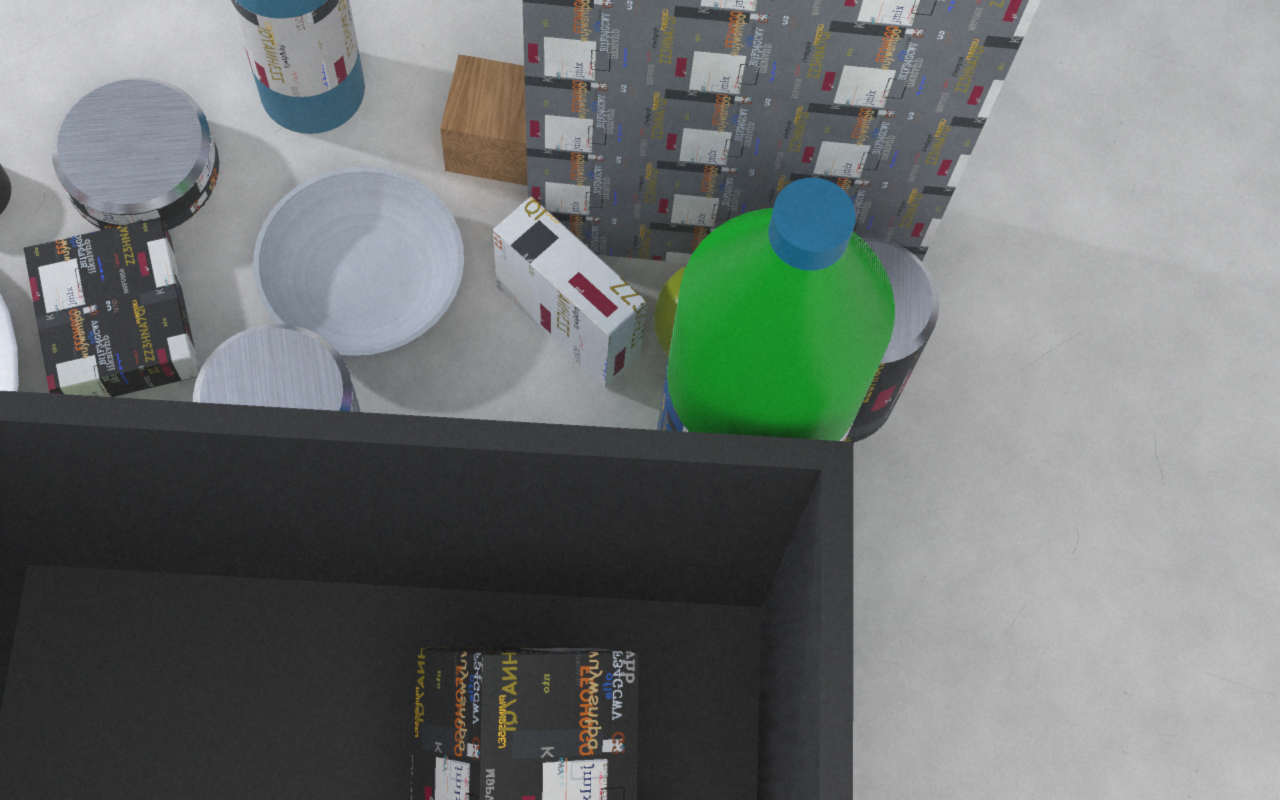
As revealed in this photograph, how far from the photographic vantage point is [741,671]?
2.880 ft

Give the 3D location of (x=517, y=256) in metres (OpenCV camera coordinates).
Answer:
(-0.063, -0.074, 0.887)

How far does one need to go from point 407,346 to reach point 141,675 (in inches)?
8.65

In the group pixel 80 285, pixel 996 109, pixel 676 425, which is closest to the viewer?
pixel 676 425

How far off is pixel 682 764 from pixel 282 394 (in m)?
0.268

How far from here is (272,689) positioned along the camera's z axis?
86.4 centimetres

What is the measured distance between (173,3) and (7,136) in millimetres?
123

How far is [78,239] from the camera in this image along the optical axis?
0.922 metres

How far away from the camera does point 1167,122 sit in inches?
39.81

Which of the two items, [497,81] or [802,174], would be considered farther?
[497,81]

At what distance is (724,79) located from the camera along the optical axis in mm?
784

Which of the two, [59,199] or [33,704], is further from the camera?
[59,199]

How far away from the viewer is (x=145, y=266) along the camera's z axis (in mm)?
918

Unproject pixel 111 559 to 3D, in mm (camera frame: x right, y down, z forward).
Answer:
(-264, 80, 864)

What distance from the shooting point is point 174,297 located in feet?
2.994

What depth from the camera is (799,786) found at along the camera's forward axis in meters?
0.699

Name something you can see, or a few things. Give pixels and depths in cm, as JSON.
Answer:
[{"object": "can", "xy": [135, 154], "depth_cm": 93.3}, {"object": "bowl", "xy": [359, 259], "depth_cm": 95.0}]

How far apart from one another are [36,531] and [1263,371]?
0.650m
